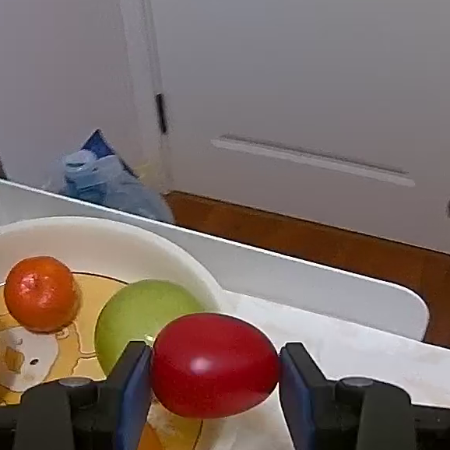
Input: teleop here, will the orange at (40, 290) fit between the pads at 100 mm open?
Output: Yes.
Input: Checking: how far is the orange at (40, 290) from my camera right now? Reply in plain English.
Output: Roughly 282 mm from the viewpoint.
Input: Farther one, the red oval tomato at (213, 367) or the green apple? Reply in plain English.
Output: The green apple is deeper.
